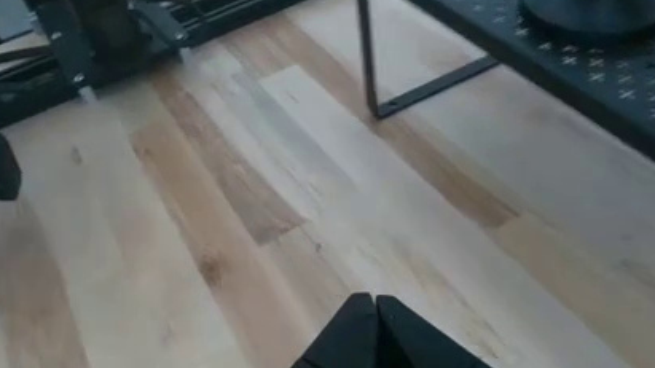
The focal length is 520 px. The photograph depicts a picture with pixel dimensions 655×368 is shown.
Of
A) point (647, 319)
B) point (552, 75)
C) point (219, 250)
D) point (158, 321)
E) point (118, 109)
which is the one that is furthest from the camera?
point (118, 109)

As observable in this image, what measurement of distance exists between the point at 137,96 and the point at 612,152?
1.375 ft

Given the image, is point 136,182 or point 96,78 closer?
point 136,182

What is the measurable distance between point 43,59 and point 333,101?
0.32 meters

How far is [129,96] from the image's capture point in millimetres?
516

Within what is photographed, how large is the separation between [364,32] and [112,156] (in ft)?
0.79

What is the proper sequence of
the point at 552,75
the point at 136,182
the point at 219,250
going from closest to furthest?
the point at 552,75 < the point at 219,250 < the point at 136,182

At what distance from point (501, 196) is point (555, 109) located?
0.11 meters

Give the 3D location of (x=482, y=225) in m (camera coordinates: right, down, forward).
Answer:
(0.104, 0.028, 0.350)

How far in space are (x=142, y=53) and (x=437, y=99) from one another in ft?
0.97

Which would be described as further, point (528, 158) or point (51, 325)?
point (528, 158)

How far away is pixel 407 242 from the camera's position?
34.8 centimetres

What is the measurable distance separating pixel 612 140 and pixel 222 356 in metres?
0.32

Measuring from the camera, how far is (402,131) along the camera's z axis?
0.43 metres

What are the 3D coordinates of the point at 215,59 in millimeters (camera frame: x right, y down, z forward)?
(-114, -126, 542)

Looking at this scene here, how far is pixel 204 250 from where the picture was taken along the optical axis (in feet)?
1.20

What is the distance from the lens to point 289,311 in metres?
0.32

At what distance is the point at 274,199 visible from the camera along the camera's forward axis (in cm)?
39.3

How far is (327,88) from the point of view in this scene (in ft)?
1.58

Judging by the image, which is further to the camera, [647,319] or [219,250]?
[219,250]

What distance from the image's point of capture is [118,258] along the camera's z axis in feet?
1.22

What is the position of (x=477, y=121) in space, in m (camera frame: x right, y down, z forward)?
(0.120, -0.049, 0.424)

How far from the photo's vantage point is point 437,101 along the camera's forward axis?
44.8 cm
